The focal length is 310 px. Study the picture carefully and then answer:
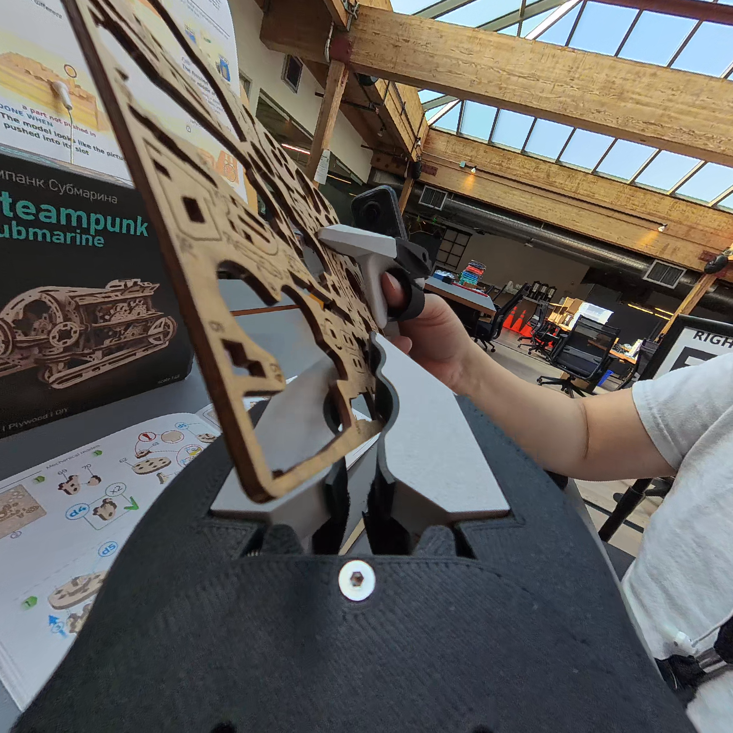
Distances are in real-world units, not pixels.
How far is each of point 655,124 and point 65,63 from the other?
496.8 cm

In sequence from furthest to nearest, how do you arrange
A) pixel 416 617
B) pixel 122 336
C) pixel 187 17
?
pixel 187 17 > pixel 122 336 > pixel 416 617

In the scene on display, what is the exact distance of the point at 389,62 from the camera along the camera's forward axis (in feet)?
12.521

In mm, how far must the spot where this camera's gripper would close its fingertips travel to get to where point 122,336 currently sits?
209

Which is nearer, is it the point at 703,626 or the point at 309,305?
the point at 309,305

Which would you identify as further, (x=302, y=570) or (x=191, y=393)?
(x=191, y=393)

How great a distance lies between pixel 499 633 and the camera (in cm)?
4.4

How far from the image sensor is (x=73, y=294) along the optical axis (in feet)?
0.648

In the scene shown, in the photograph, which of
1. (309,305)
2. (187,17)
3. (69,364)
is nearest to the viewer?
(309,305)

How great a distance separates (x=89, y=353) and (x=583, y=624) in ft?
0.978

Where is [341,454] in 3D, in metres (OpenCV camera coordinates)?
(-0.006, 0.022, 0.078)

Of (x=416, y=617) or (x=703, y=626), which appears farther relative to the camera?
(x=703, y=626)

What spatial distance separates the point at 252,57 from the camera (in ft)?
14.033

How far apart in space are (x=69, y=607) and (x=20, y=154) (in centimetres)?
22.6

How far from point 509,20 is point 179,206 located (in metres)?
6.855

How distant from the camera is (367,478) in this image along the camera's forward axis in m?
0.288

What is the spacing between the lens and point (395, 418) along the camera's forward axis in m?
0.088

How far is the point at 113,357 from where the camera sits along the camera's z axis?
9.49 inches

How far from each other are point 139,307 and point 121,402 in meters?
0.087

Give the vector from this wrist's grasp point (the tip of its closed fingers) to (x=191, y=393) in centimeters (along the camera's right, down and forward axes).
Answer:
(-17.5, 4.1, 15.6)

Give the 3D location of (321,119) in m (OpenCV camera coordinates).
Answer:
(-0.617, -3.400, 4.230)

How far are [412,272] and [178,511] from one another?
0.208 meters

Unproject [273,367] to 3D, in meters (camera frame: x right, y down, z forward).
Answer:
(-0.019, 0.000, 0.062)

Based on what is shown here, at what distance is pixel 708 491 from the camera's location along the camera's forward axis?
268mm

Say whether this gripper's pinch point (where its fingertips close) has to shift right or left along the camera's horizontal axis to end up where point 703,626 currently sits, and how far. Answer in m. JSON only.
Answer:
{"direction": "right", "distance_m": 0.248}

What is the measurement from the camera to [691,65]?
149.22 inches

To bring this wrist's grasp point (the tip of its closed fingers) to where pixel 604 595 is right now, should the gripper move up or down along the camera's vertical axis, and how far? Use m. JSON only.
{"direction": "down", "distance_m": 0.053}
